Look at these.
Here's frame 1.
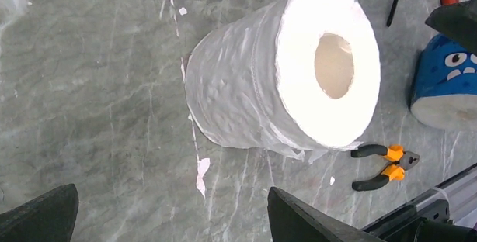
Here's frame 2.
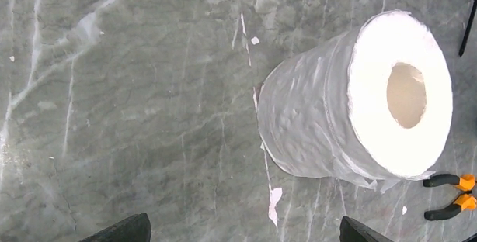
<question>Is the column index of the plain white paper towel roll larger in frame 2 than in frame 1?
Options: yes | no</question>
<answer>yes</answer>
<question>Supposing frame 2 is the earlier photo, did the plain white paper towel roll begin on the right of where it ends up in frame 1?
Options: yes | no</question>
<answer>yes</answer>
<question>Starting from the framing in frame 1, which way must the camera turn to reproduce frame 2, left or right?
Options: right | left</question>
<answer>left</answer>
